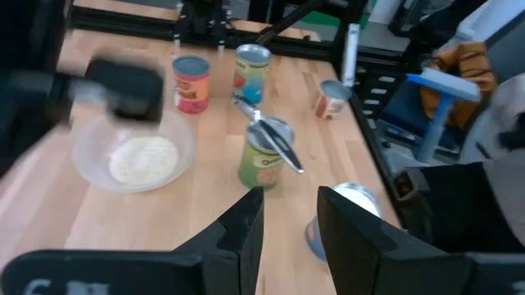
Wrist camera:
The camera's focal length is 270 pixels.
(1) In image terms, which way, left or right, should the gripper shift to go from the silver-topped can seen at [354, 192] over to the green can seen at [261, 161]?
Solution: Left
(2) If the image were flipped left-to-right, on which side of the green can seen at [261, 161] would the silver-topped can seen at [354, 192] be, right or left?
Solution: Left
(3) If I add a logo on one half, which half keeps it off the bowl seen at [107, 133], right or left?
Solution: Right
